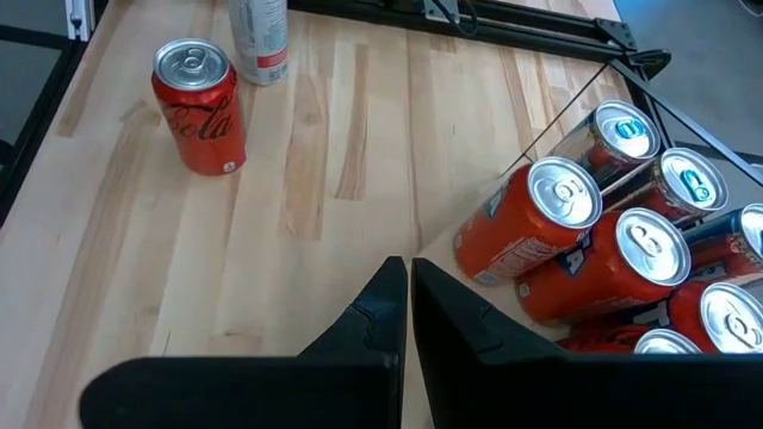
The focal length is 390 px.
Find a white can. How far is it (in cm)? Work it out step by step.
Position in the image: (258, 31)
Edge pixels: (235, 43), (287, 41)
Apparent span = √((287 − 235)² + (43 − 41)²) = 52 px
Real span ≈ 5.3 cm
Distance from the camera = focal length × real span / apparent span = 390 × 5.3 / 52 = 39.8 cm
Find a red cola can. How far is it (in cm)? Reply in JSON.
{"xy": [194, 81], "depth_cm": 29.1}
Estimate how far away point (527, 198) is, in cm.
25.1
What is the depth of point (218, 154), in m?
0.356
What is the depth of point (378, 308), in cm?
7.3
